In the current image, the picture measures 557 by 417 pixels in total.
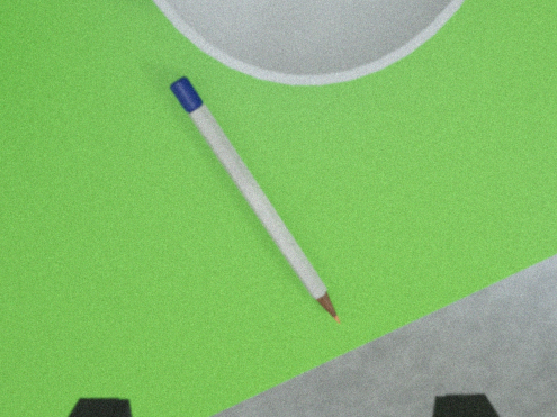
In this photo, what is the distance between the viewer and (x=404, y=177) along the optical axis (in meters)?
0.200

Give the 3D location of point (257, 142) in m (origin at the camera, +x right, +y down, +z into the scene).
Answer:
(-0.008, -0.026, 0.195)

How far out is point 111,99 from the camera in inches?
7.44

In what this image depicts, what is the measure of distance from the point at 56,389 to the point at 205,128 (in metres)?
0.152

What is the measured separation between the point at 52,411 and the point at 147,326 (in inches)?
2.84

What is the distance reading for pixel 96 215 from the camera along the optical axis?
208 mm

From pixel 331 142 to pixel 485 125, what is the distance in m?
0.059

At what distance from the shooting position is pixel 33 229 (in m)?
0.210

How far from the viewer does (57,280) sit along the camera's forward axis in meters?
0.220

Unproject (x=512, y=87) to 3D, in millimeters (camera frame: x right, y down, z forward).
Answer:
(87, -45, 186)

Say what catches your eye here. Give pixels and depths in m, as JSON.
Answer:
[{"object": "pencil", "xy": [250, 190], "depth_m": 0.195}]

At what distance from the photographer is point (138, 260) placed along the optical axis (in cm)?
21.6

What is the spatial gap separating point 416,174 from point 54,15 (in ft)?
0.481

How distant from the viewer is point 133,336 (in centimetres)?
23.1

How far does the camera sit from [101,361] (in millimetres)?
237
